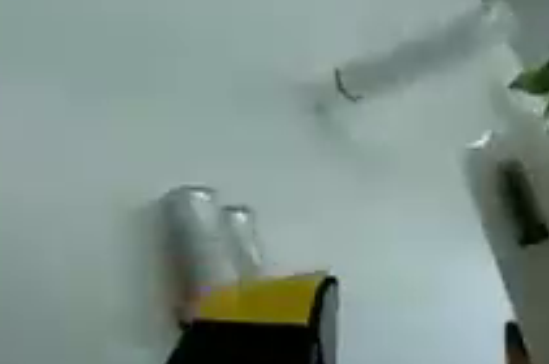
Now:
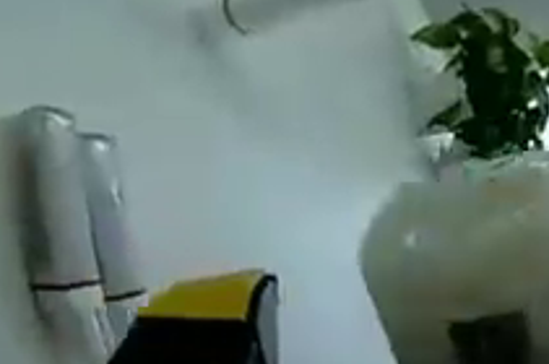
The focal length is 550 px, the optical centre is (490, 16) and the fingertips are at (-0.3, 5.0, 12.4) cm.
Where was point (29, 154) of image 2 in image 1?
[178, 232]
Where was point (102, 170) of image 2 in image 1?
[243, 239]
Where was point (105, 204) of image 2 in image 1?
[249, 269]
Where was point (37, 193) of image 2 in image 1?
[189, 266]
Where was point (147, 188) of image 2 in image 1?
[283, 252]
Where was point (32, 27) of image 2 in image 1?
[164, 116]
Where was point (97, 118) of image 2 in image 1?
[234, 192]
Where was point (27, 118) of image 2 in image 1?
[172, 199]
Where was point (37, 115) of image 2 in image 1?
[181, 195]
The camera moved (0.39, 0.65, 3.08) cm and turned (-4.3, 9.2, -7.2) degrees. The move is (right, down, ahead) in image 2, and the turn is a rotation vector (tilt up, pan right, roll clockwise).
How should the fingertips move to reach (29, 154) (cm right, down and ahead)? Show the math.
In image 1: (178, 232)
Lens distortion: too large to triangulate
Depth ≈ 17.2 cm
Right of the camera ≈ -20.3 cm
Down from the camera ≈ 6.1 cm
Offset = (right, down, depth) − fingertips = (-20.3, 6.1, 17.2) − (-0.3, 5.0, 12.4) = (-20.0, 1.1, 4.8) cm
Between the fingers? no
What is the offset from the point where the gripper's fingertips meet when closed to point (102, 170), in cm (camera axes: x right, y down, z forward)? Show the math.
In image 1: (243, 239)
Lens distortion: too large to triangulate
Depth ≈ 21.1 cm
Right of the camera ≈ -18.9 cm
Down from the camera ≈ 7.5 cm
Offset = (right, down, depth) − fingertips = (-18.9, 7.5, 21.1) − (-0.3, 5.0, 12.4) = (-18.6, 2.5, 8.7) cm
Between the fingers? no
